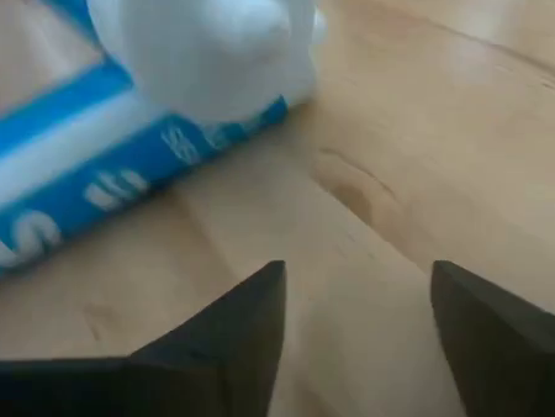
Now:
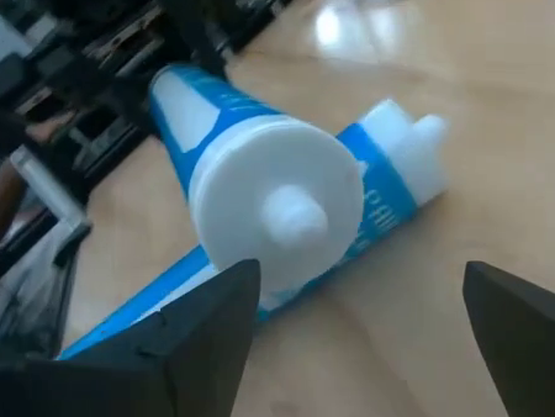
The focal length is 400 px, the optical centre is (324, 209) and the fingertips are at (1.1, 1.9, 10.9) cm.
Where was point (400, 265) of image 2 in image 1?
[256, 171]
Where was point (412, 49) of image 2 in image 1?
out of view
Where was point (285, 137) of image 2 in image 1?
out of view
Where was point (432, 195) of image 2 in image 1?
[300, 101]
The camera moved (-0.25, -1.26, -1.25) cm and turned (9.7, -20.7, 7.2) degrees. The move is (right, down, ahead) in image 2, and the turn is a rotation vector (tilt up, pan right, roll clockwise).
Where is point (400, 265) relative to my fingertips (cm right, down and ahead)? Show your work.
In image 1: (256, 171)
Lens distortion: small
Corrected for the turn = (256, 171) rotated by (-9.7, 20.7, -7.2) degrees = (402, 239)
Shift in y = 239 - 265 = -26 px
Pixels from centre = 239 - 209 = 30 px
Depth = (focal length * move down - pixels from centre * move ahead) / shift = (400 * (-1.26) - 30 * (-1.25)) / (-26) = (-504 - (-37.5)) / (-26) = -466.5 / (-26) = 17.9 cm
Right of the camera = (x - centre x) * depth / focal length = (400 - 324) * 17.9 / 400 = 3.4 cm
Down from the camera = (y - centre y) * depth / focal length = (265 - 209) * 17.9 / 400 = 2.5 cm
From the fingertips = (right, down, depth) - fingertips = (3.4, 2.5, 17.9) - (1.1, 1.9, 10.9) = (2.3, 0.6, 7.0) cm
Between the fingers? no
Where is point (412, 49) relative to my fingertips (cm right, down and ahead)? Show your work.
In image 1: out of view, so can't triangulate
Depth by eye ≈ 29.1 cm
Right of the camera = (x - centre x) * depth / focal length = (412 - 324) * 29.1 / 400 = 6.4 cm
Down from the camera = (y - centre y) * depth / focal length = (49 - 209) * 29.1 / 400 = -11.6 cm
From the fingertips = (right, down, depth) - fingertips = (6.4, -11.6, 29.1) - (1.1, 1.9, 10.9) = (5.3, -13.5, 18.2) cm
Between the fingers? no
